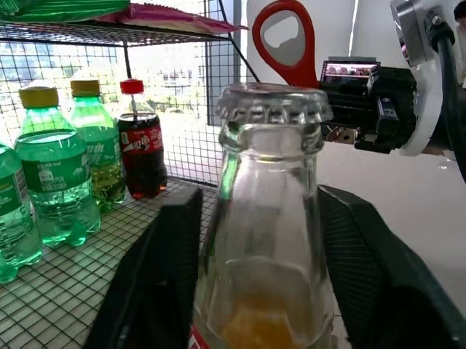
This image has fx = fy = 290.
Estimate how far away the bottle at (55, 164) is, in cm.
29.5
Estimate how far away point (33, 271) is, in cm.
27.0
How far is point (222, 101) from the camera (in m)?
0.088
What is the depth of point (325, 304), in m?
0.095
